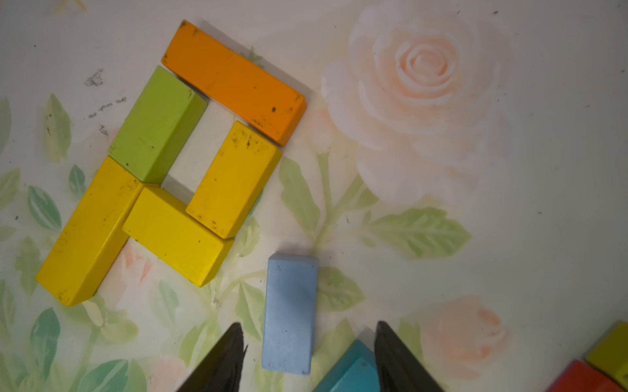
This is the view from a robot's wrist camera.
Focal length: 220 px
Q1. Could you work out the distance between pixel (468, 379) and pixel (154, 122)? Answer in metres. Just the number.
A1. 0.240

Q2. what is distance of pixel (468, 379) to the camera
Answer in metres. Just the number.
A2. 0.131

Q3. Please report the distance between the lens and pixel (466, 117). Answer in metres. Just the number.
A3. 0.133

Q4. From where this photo was taken, how far away is pixel (286, 314)? Answer in metres. Just the number.
A4. 0.125

Q5. Depth to pixel (126, 363), please. Answer in metres. Just the number.
A5. 0.156

Q6. Between pixel (245, 363) and pixel (286, 314), how far is it? Answer in metres. Just the number.
A6. 0.053

Q7. Can you measure pixel (126, 363) to pixel (80, 146)? Answer in metres. Just the number.
A7. 0.147

Q8. Are the camera and pixel (245, 363) separated by more than 0.3 meters?
A8. no

